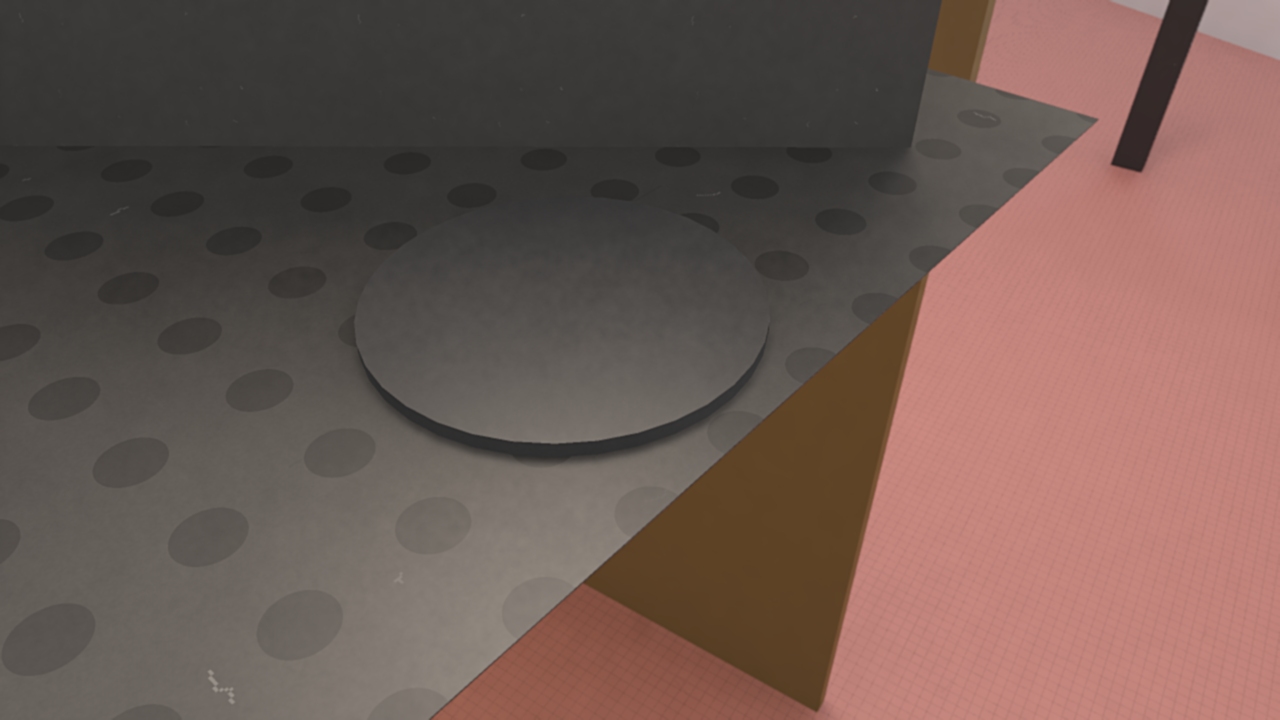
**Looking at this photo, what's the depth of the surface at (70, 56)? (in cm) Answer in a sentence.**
The range from the camera to the surface at (70, 56) is 28.4 cm.

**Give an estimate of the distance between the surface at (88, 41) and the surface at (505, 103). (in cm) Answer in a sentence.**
Measured in 3D, the distance from the surface at (88, 41) to the surface at (505, 103) is 12.3 cm.

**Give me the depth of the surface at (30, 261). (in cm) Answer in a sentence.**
From the lens, the surface at (30, 261) is about 25.2 cm away.

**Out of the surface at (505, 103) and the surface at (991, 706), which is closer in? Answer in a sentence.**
In the depth comparison of the surface at (505, 103) and the surface at (991, 706), the closer one is the surface at (505, 103).

